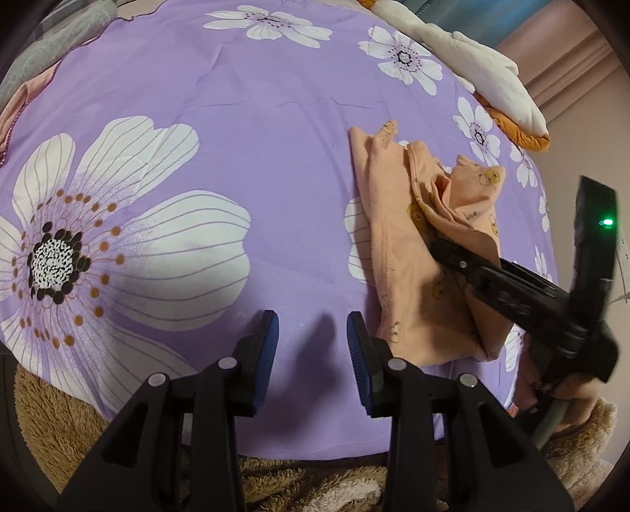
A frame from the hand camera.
Say the depth of the point at column 120, row 173. Answer in centimeters. Return JSON.
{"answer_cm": 11.3}
Tell me the distance between the camera and the point at column 414, row 106. Answer in centimeters. Return JSON.
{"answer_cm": 35.1}
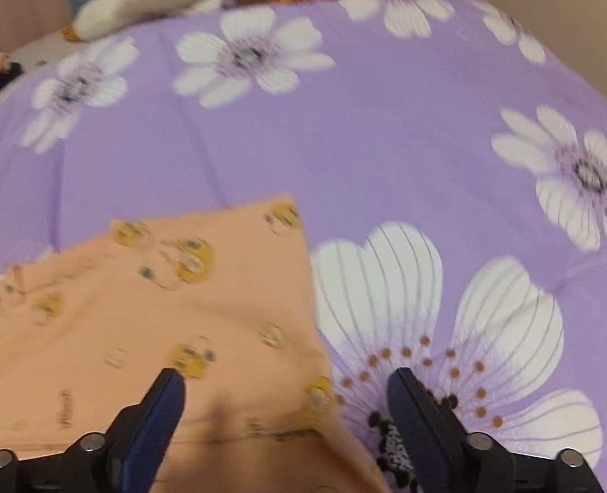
Say the depth of the point at column 525, row 175. Answer in centimeters. Return JSON.
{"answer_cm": 26.6}
Tell me the distance between the camera and the point at column 304, row 20. Answer in centimeters. Return JSON.
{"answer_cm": 49.1}
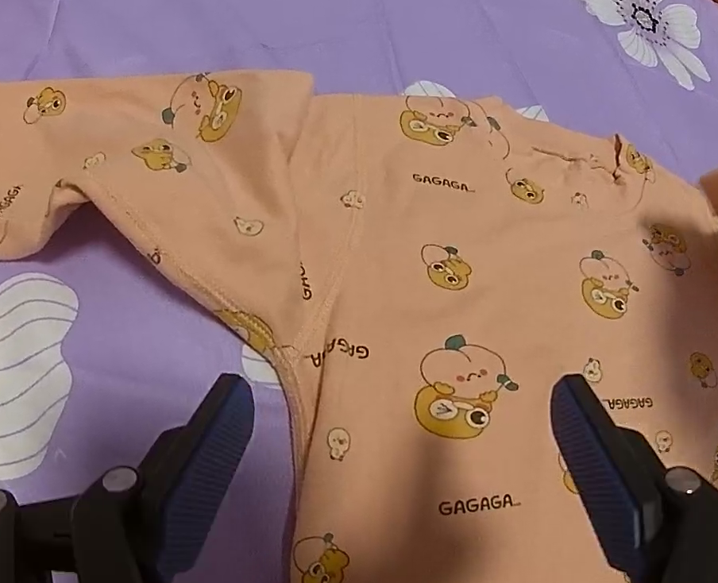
Say the depth of the point at column 304, row 527. Answer in centimeters. Return JSON.
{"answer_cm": 15.5}
Tell me the distance between the camera and the point at column 391, row 542. Answer in centimeters. Return JSON.
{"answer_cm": 16.1}
